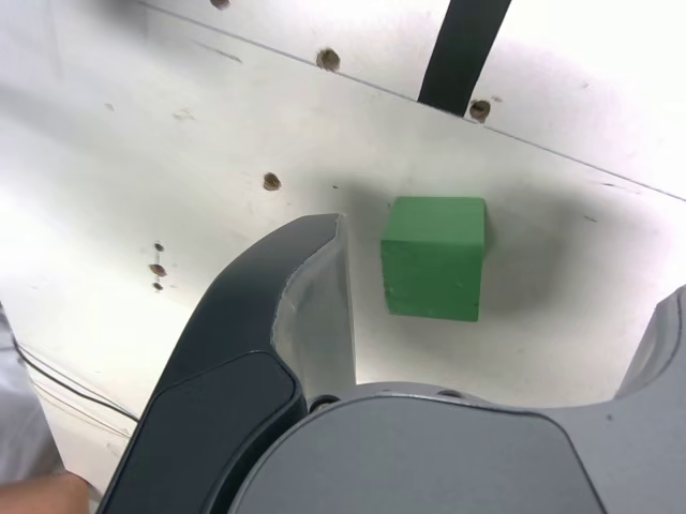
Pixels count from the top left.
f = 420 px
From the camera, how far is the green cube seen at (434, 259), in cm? About 16.5 cm
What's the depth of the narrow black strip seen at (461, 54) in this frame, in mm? About 156 mm
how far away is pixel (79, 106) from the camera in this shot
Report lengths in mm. About 218 mm
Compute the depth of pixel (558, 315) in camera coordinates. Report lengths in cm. About 21.2 cm
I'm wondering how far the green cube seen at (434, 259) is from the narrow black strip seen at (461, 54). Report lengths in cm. About 7.8 cm
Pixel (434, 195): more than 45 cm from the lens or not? No
